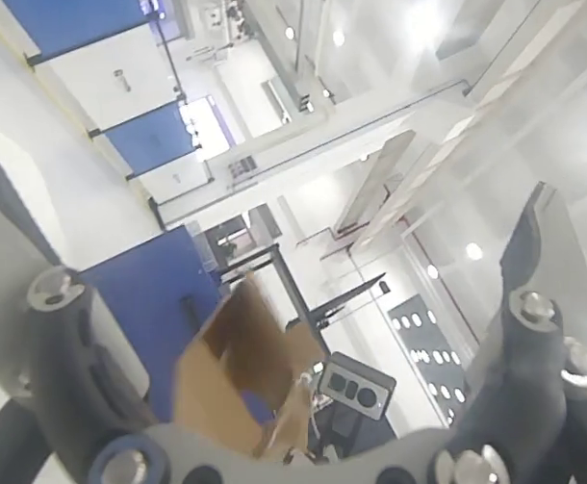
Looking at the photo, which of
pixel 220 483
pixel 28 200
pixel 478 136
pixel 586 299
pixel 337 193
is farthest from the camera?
pixel 337 193

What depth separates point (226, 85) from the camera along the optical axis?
712.0 cm

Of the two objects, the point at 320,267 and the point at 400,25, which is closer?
the point at 400,25

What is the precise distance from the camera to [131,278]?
86.9 centimetres

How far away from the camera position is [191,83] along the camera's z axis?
7071mm

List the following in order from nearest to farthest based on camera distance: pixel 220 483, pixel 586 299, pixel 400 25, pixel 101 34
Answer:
pixel 220 483 → pixel 586 299 → pixel 101 34 → pixel 400 25

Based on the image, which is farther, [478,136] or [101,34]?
[478,136]

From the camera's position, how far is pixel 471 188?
23.446ft

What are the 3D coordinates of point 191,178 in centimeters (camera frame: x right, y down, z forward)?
(-137.0, -84.8, 615.9)

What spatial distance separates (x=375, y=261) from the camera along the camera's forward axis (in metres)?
8.55

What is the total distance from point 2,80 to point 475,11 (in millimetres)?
4964

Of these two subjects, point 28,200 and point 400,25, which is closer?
point 28,200

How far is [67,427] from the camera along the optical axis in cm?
7.1

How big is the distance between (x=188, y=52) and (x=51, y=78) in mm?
3246

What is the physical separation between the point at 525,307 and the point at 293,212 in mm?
8099

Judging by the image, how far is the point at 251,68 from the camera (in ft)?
23.26

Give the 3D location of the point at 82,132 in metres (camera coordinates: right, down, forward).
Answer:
(-2.215, -1.137, 4.735)

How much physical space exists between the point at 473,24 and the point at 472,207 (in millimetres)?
2941

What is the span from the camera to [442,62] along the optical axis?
5979mm

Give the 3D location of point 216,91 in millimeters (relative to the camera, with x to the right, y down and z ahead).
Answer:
(-1222, -2374, 7123)

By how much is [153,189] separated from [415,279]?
4.90 meters

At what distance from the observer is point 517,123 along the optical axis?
18.950ft

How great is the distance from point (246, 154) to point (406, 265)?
12.841 ft
